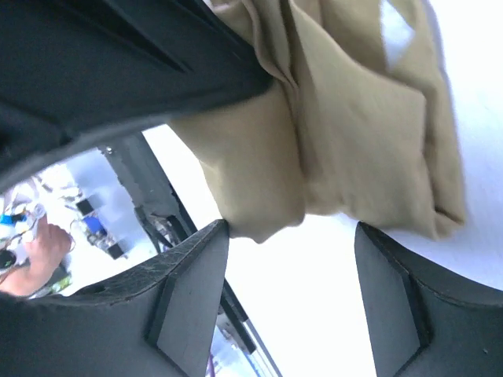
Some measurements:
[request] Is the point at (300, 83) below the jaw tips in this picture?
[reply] No.
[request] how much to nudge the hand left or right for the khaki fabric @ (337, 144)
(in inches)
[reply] It's 0.7 inches right.
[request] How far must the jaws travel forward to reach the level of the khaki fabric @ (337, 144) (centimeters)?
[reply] 0.8 centimeters forward.
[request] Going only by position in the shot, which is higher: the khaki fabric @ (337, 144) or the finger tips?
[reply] The khaki fabric @ (337, 144) is higher in the shot.
